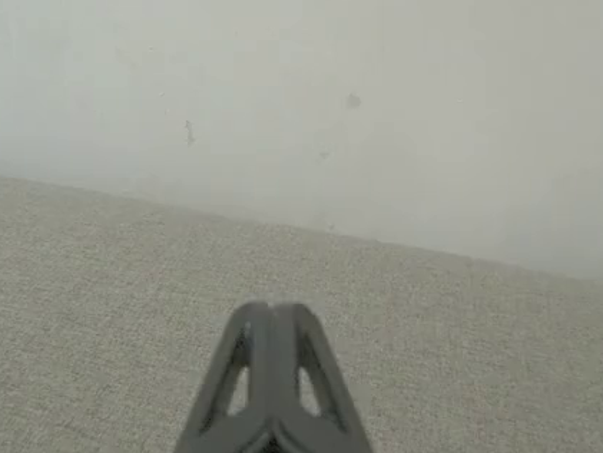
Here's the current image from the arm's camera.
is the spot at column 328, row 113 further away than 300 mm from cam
Yep
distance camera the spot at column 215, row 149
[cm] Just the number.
56
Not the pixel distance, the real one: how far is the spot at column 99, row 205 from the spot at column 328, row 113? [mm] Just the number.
182
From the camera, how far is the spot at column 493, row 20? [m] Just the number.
0.47
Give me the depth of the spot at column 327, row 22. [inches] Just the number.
19
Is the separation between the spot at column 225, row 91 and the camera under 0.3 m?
Nope
